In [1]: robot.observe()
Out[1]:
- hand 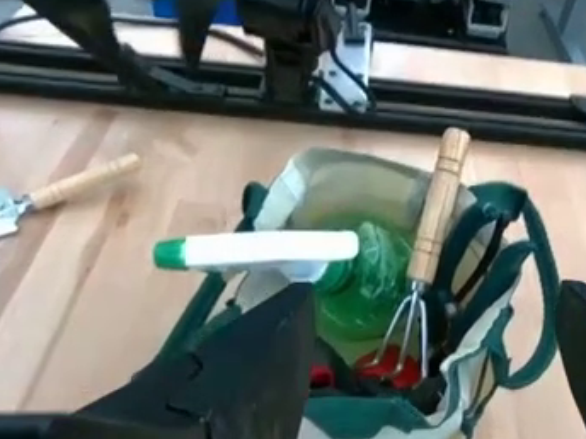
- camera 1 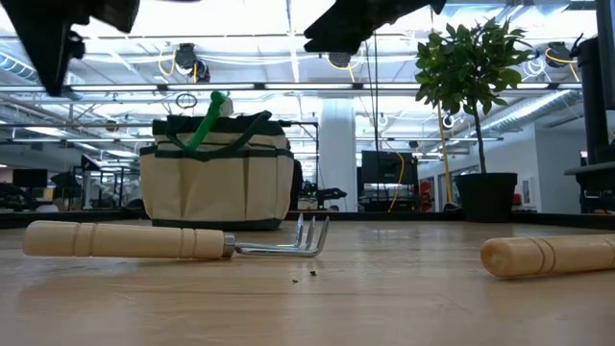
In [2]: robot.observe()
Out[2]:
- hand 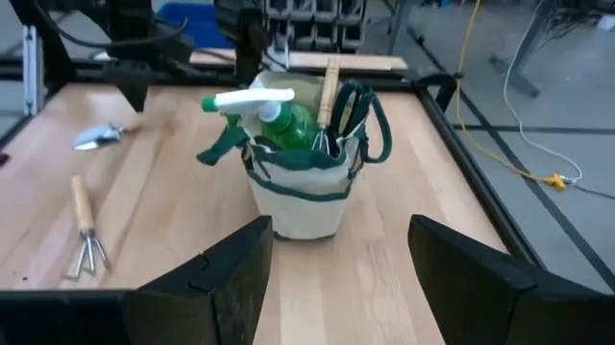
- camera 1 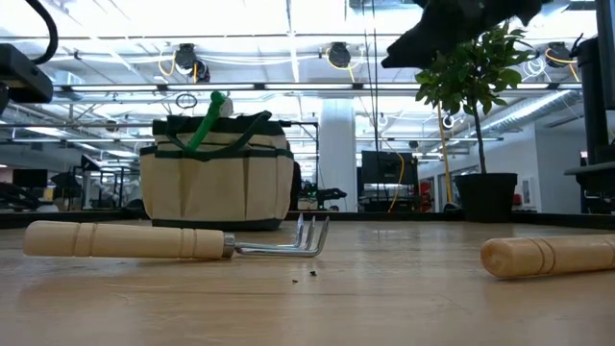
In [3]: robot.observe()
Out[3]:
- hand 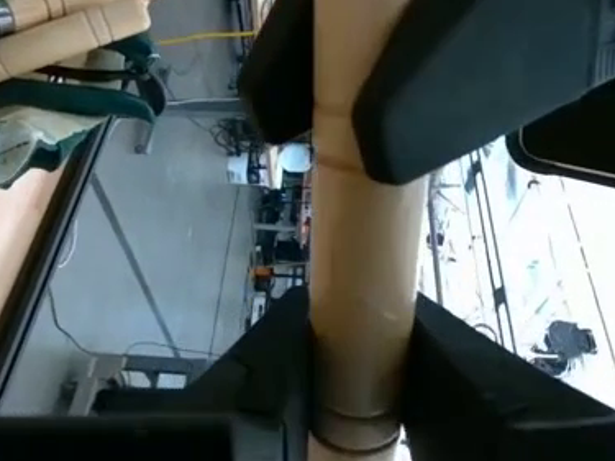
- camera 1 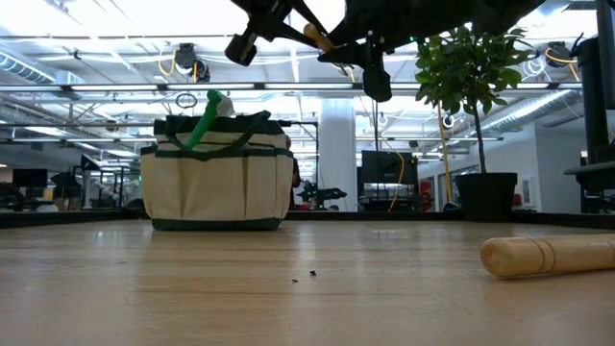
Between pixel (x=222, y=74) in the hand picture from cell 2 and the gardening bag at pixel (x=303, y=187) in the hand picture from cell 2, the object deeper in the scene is pixel (x=222, y=74) in the hand picture from cell 2.
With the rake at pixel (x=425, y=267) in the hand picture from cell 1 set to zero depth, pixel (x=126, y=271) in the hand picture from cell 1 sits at 6.0 inches.
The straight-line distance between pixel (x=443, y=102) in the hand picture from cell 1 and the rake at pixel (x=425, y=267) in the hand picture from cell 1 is 13.7 inches.
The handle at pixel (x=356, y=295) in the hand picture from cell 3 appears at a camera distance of 3.1 inches.
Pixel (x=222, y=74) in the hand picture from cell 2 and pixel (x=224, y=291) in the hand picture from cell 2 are 25.7 inches apart.
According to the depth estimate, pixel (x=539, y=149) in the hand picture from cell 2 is 80.6 inches from the camera.
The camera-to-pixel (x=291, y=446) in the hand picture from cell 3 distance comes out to 2.6 inches.
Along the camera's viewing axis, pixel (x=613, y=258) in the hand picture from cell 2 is 57.1 inches out.
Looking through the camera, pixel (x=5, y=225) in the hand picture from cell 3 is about 16.1 inches away.
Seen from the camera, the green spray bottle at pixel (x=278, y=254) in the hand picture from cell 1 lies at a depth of 10.1 inches.
